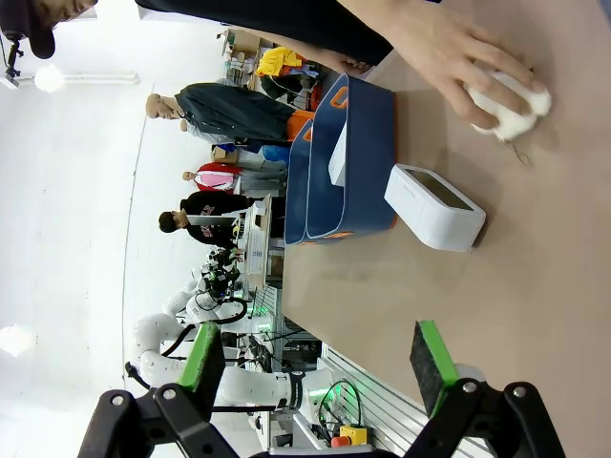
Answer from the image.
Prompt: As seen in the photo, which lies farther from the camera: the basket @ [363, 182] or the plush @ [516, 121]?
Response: basket

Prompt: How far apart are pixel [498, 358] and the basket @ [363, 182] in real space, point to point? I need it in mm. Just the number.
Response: 318

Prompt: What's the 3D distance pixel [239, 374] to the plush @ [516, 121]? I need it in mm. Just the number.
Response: 999

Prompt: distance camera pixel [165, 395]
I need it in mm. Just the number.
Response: 97

